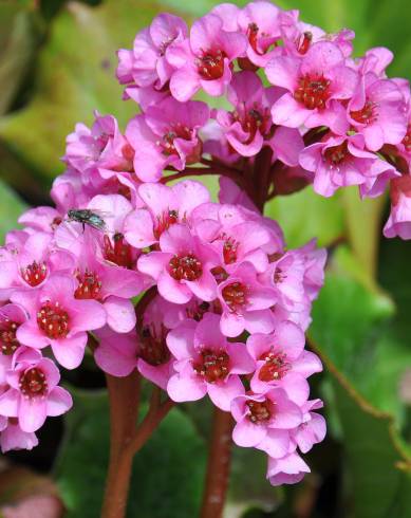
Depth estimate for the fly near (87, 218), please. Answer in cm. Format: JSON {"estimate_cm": 28}
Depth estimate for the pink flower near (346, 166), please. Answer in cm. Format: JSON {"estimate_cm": 29}
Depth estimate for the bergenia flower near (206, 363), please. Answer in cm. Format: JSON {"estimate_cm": 28}
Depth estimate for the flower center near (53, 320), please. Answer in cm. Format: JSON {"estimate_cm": 27}
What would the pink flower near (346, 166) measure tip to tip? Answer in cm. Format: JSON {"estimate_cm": 2}
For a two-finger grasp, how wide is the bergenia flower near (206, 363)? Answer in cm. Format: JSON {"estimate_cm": 2}
